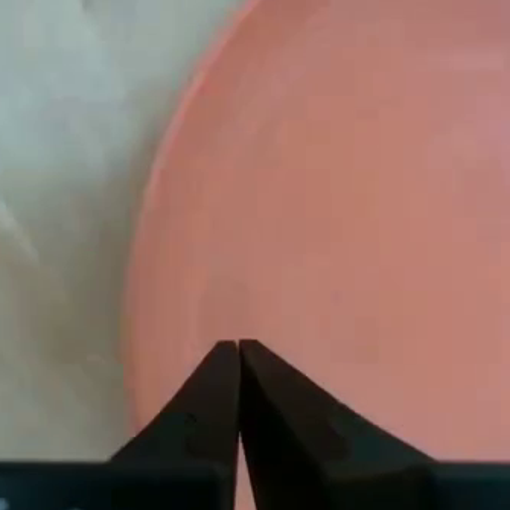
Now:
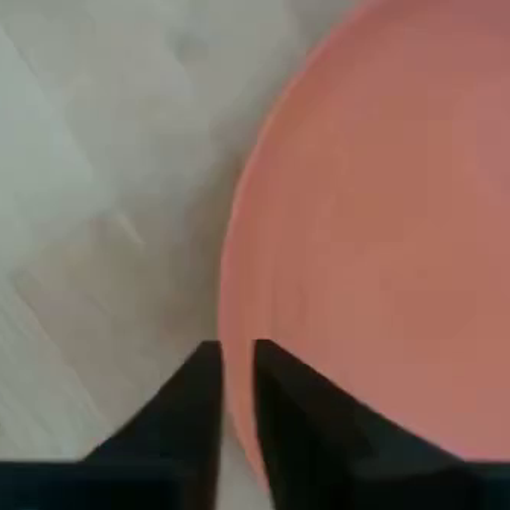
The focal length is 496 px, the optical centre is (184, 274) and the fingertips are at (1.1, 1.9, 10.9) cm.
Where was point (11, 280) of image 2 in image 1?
out of view
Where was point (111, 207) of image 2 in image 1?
out of view
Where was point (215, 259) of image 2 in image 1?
[120, 260]
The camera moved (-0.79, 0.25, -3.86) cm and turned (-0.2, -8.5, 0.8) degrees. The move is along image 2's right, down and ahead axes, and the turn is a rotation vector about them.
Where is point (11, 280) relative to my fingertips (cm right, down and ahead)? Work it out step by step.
In image 1: out of view, so can't triangulate
Depth: about 17.2 cm
Right of the camera = (x - centre x) * depth / focal length = (11 - 184) * 17.2 / 496 = -6.0 cm
Down from the camera = (y - centre y) * depth / focal length = (280 - 274) * 17.2 / 496 = 0.2 cm
From the fingertips = (right, down, depth) - fingertips = (-6.0, 0.2, 17.2) - (1.1, 1.9, 10.9) = (-7.1, -1.7, 6.3) cm
Between the fingers? no
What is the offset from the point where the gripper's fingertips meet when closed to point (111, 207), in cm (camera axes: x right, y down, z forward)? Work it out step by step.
In image 1: out of view, so can't triangulate
Depth: about 17.6 cm
Right of the camera = (x - centre x) * depth / focal length = (111 - 184) * 17.6 / 496 = -2.6 cm
Down from the camera = (y - centre y) * depth / focal length = (207 - 274) * 17.6 / 496 = -2.4 cm
From the fingertips = (right, down, depth) - fingertips = (-2.6, -2.4, 17.6) - (1.1, 1.9, 10.9) = (-3.7, -4.3, 6.7) cm
Between the fingers? no
